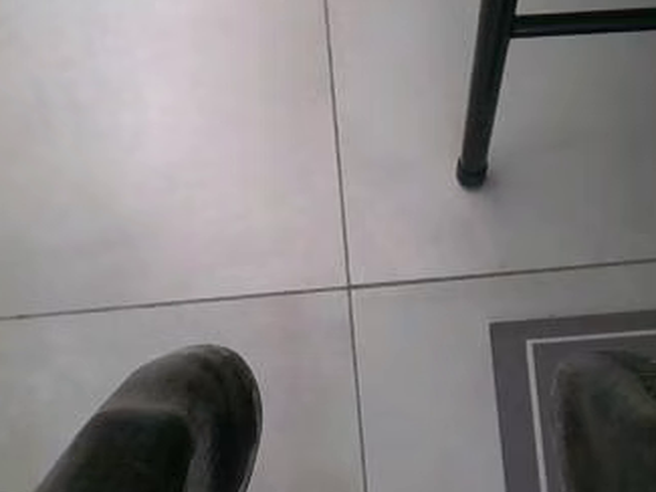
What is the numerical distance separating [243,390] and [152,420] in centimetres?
2.7

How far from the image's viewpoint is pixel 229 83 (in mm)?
690

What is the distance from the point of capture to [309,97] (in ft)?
2.239

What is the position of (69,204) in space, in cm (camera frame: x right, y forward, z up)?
(-21.3, 68.3, 3.4)

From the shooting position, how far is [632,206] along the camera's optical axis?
654mm

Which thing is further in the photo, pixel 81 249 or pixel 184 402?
pixel 81 249

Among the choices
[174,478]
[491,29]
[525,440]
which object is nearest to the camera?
[174,478]

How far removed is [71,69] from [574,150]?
423 mm

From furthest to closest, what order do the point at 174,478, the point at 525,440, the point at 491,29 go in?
the point at 525,440 → the point at 491,29 → the point at 174,478

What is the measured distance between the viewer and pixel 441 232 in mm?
655

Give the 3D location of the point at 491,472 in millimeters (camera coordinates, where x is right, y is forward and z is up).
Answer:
(127, 626, -177)

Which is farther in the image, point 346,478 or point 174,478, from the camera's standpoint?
point 346,478

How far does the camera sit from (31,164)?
69.2 centimetres

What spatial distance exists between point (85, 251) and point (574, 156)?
15.95 inches

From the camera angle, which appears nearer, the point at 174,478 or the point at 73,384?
the point at 174,478

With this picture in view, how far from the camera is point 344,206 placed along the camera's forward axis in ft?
2.184

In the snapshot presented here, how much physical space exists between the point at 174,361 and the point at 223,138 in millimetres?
606

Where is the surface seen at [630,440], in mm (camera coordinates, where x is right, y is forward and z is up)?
(29, 78, -19)

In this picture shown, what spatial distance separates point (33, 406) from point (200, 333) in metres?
0.148

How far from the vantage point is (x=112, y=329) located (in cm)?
66.4

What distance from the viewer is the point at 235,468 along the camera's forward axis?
9.4 cm

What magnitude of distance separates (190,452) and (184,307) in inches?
23.62

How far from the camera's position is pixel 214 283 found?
66.4cm
